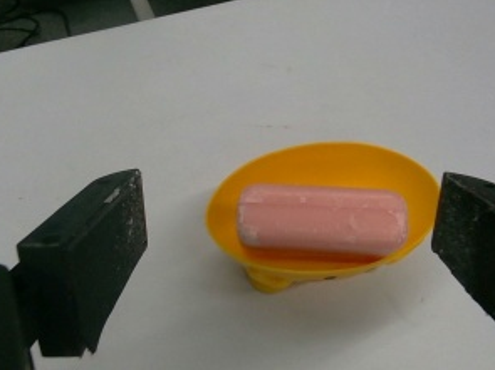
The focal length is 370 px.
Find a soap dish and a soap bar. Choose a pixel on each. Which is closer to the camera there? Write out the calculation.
Soap dish: pixel (405, 176), depth ≈ 20.5 cm
Soap bar: pixel (323, 220), depth ≈ 15.9 cm
Compare the depths: 15.9 < 20.5
Closer: soap bar
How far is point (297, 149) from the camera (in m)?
0.207
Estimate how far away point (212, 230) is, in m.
0.180
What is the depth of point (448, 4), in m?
0.416
